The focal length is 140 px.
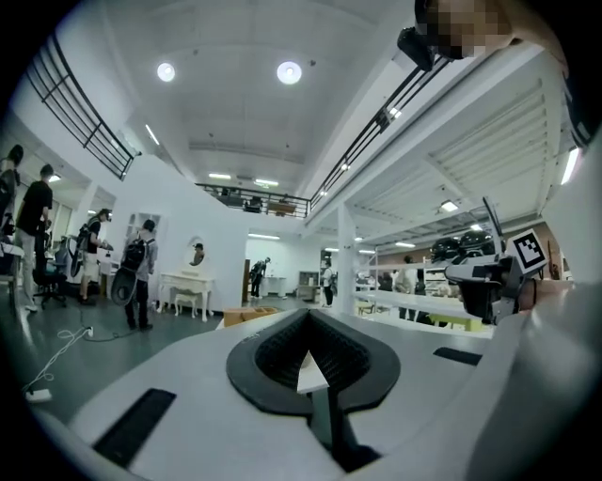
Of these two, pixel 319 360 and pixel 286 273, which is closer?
pixel 319 360

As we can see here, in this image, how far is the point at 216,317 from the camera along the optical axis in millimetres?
2282

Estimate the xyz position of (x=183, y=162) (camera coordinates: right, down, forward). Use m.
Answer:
(-4.726, -2.972, 4.212)

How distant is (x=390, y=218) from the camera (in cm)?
356.9

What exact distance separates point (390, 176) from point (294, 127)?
3.81 m

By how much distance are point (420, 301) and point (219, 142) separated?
6935 millimetres

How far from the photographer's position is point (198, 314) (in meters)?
2.19

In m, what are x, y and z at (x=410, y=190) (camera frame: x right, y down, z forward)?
(2.036, -0.904, 2.279)

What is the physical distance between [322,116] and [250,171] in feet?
13.03

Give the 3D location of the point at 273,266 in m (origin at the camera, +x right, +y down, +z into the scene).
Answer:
(-1.105, 1.044, 4.971)

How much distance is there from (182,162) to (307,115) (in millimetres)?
4897

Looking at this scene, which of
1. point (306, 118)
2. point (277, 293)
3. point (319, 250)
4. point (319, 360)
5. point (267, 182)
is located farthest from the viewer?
point (267, 182)

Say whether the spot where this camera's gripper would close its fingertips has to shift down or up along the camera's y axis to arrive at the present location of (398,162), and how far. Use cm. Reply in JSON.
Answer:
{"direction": "up", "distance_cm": 99.2}

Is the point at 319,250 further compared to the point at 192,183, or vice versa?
the point at 319,250

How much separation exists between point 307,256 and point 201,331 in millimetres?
4225

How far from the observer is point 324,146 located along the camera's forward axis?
415.0cm

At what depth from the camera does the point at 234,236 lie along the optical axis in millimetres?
2855

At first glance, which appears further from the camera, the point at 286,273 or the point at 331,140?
the point at 286,273

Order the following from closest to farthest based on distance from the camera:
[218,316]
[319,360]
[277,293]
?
[319,360]
[218,316]
[277,293]

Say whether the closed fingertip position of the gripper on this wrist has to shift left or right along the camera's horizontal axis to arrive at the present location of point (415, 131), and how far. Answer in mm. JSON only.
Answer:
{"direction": "right", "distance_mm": 1218}

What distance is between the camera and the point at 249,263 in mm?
4152

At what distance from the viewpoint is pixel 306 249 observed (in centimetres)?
549.5

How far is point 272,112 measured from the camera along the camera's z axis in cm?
340.0

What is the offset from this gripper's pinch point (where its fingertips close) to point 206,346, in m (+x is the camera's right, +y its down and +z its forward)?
(-0.056, 0.001, -0.058)

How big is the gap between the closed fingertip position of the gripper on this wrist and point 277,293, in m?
5.22

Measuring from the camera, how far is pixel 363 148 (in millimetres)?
2429

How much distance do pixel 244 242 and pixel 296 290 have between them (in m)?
2.99
